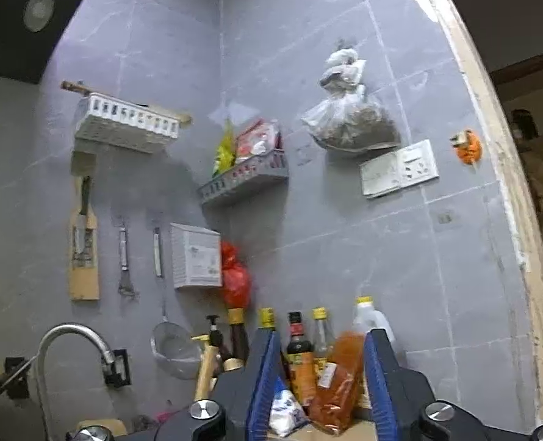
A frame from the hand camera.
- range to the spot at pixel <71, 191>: 783 millimetres
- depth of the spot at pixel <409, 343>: 696 millimetres
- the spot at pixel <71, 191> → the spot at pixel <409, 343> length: 816 millimetres
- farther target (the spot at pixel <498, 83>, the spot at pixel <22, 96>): The spot at pixel <498, 83>
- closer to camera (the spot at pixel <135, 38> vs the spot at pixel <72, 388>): The spot at pixel <72, 388>
